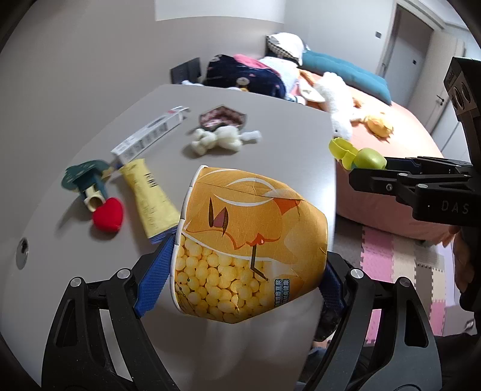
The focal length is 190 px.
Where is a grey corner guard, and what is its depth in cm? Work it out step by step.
Pixel: (222, 118)
Edge pixels: (198, 120), (246, 116)
Size in the image = √((246 - 198)² + (120 - 116)²) = 48 px
True size ≈ 8.3 cm
Depth = focal length × true size / size in the image = 190 × 8.3 / 48 = 32.9 cm
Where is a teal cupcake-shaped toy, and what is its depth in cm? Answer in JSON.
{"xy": [86, 180], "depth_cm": 18.5}
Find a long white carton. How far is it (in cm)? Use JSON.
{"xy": [150, 135], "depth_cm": 28.0}
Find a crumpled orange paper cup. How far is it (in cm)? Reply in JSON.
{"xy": [251, 244], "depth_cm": 9.8}
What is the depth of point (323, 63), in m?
1.39
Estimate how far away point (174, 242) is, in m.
0.10
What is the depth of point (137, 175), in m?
0.21
